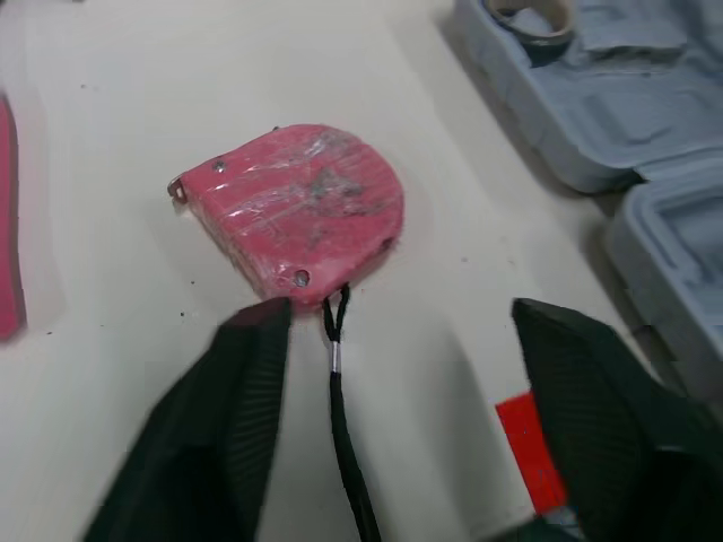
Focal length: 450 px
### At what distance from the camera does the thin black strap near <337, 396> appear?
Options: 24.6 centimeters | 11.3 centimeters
11.3 centimeters

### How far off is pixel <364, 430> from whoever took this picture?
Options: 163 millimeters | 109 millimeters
109 millimeters

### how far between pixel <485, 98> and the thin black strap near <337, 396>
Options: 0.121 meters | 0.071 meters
0.121 meters

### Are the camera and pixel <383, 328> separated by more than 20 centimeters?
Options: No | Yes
No

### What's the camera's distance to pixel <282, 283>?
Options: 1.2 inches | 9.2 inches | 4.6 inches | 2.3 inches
4.6 inches

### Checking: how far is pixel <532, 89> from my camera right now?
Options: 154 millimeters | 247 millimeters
154 millimeters

